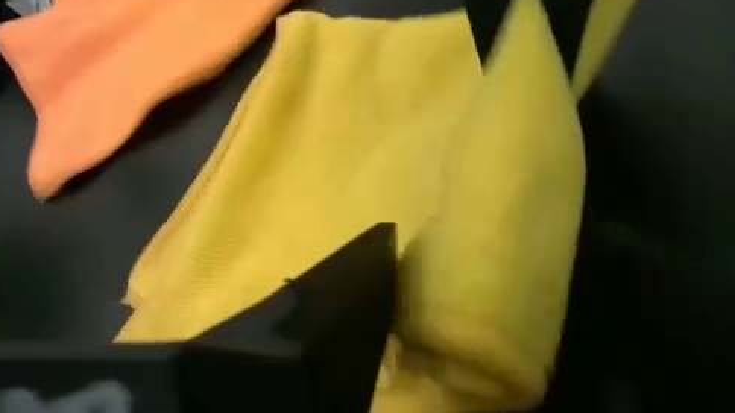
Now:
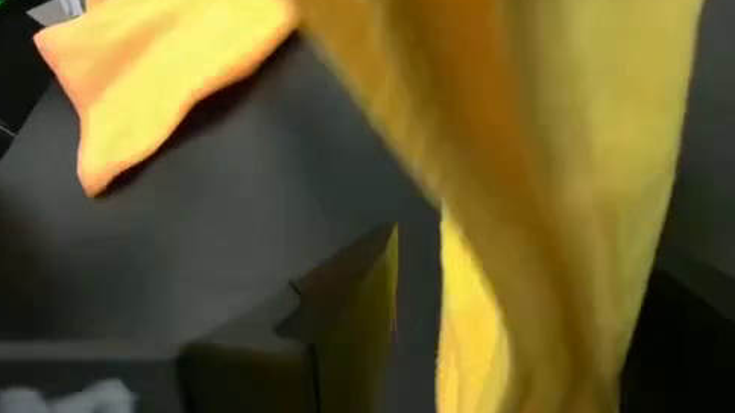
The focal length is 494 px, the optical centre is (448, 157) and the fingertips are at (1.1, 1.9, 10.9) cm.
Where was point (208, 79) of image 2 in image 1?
[174, 79]
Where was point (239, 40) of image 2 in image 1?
[209, 37]
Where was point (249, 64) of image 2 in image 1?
[217, 65]
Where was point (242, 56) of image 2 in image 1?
[210, 56]
